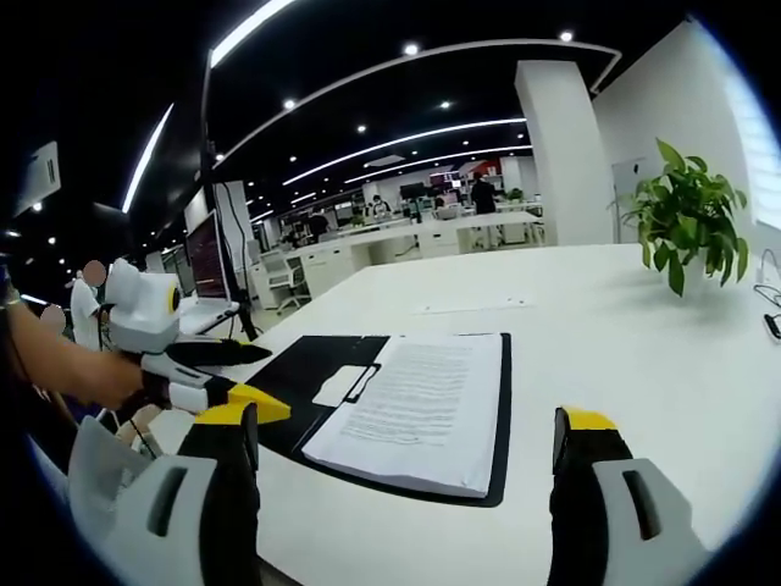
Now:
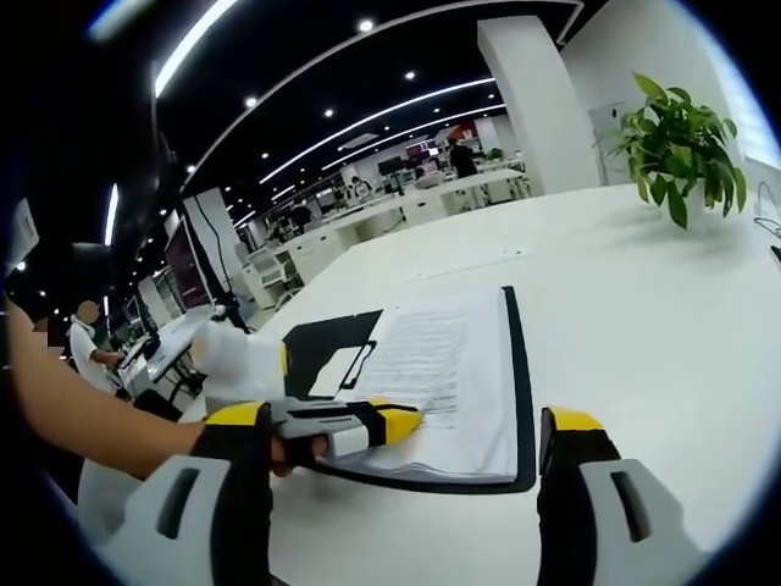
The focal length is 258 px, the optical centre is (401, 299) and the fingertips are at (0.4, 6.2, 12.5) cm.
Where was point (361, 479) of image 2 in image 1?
[355, 480]
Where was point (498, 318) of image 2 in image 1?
[493, 360]
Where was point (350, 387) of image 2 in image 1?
[353, 401]
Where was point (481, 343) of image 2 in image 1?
[475, 379]
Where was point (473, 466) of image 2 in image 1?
[459, 480]
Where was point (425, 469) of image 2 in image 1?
[414, 478]
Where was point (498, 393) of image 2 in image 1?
[486, 424]
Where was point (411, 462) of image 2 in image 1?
[403, 471]
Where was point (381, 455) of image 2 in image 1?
[375, 463]
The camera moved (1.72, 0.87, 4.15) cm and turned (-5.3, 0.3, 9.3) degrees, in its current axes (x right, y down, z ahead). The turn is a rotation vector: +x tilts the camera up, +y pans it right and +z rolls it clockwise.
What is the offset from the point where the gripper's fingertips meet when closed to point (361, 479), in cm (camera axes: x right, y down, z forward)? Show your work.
Match in image 1: (355, 480)
Lens distortion: too large to triangulate
Estimated depth ≈ 19.5 cm
Right of the camera ≈ -3.6 cm
Down from the camera ≈ 16.7 cm
Offset = (right, down, depth) − fingertips = (-3.6, 16.7, 19.5) − (0.4, 6.2, 12.5) = (-4.0, 10.5, 7.0) cm
Between the fingers? no
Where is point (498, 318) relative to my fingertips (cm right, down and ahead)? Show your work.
Match in image 1: (493, 360)
Lens distortion: small
Corrected for the turn = (493, 360) rotated by (5.3, -0.3, -9.3) degrees = (497, 320)
Parallax in y = 320 − 318 = 2 px, too small to triangulate
Estimated depth ≈ 32.3 cm
Right of the camera ≈ 12.8 cm
Down from the camera ≈ 2.5 cm
Offset = (right, down, depth) − fingertips = (12.8, 2.5, 32.3) − (0.4, 6.2, 12.5) = (12.4, -3.7, 19.8) cm
Between the fingers? no
